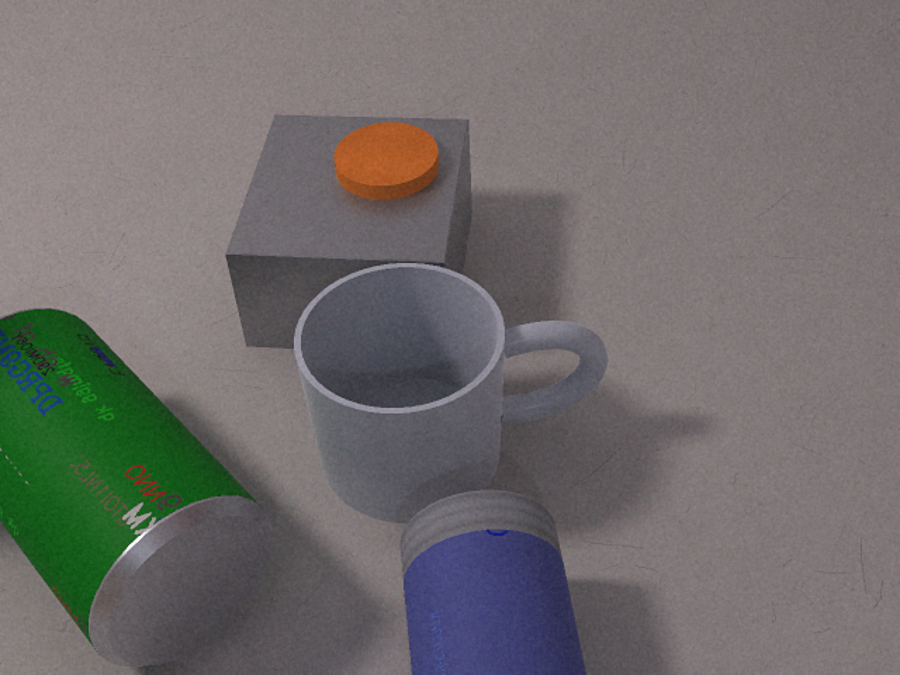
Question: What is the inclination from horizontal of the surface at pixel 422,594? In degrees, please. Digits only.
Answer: 52

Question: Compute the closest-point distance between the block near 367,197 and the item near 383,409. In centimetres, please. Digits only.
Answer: 1.4

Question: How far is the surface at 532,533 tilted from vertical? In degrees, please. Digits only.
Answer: 52

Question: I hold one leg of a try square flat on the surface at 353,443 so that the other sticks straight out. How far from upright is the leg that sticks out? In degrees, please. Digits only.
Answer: 88

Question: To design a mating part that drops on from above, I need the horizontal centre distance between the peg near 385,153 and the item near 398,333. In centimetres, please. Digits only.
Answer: 10.6

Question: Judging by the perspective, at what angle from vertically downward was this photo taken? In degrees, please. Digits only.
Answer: 45

